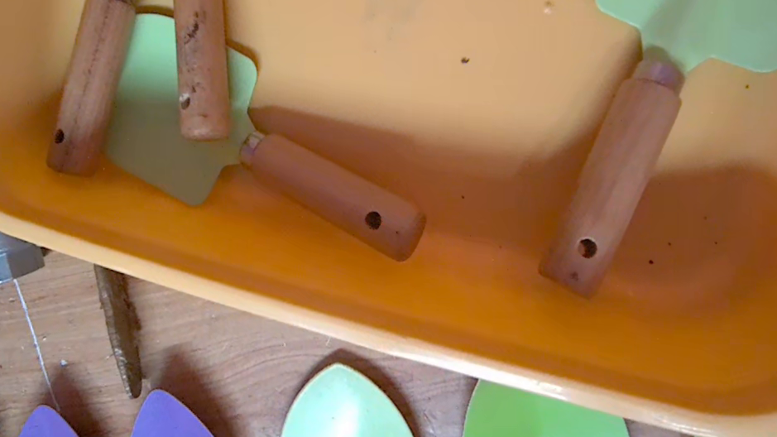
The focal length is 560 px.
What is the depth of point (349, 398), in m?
0.266
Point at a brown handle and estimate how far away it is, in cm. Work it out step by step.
Location: (328, 190)
Edge pixels: (248, 140), (418, 240)
Apparent span = sqrt((418 - 248)^2 + (240 - 140)^2) = 197 px
Real span: about 8.8 cm
Depth = focal length * real span / apparent span = 560 * 8.8 / 197 = 25.0 cm
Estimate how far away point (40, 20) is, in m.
0.271
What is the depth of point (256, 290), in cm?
20.4
